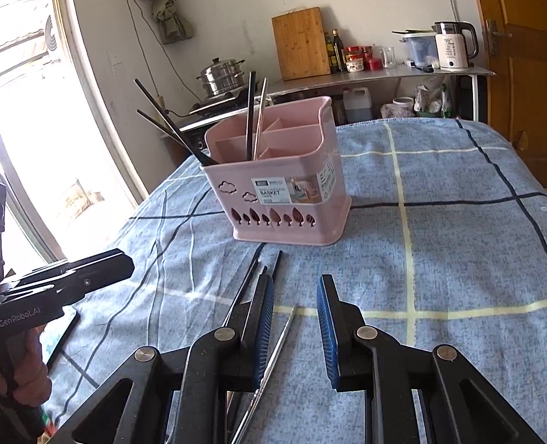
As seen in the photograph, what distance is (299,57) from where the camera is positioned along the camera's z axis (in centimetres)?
134.4

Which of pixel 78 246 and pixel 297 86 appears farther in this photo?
pixel 78 246

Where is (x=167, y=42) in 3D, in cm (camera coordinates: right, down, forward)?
(-76.0, -122.6, 139.8)

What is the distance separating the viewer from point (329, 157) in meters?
0.260

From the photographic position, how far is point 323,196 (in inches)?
10.18

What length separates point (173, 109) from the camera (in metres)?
1.531

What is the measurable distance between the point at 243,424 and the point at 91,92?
159.2cm

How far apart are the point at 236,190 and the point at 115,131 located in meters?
1.307

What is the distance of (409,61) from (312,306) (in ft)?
4.763

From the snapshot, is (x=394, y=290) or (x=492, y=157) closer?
(x=394, y=290)

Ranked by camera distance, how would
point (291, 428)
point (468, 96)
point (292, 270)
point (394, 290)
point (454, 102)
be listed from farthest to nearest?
point (454, 102)
point (468, 96)
point (292, 270)
point (394, 290)
point (291, 428)

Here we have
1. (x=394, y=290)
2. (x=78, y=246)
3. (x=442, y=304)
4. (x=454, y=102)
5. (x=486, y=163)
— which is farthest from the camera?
(x=78, y=246)

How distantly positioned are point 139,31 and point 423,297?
73.25 inches

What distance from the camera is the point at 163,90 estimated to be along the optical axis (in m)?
1.435

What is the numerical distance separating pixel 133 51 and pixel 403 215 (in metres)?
1.685

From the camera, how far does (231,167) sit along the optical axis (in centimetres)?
27.3

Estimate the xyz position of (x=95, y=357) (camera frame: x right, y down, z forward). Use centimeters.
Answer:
(-22.6, 16.8, 24.0)

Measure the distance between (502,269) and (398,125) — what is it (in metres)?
0.398

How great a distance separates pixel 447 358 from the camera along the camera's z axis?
5.9 cm

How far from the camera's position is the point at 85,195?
3.325 m

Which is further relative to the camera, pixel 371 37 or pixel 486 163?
pixel 371 37

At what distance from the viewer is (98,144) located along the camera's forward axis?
123.2 cm

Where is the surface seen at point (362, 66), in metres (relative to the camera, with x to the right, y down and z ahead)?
(0.472, -0.857, 1.203)
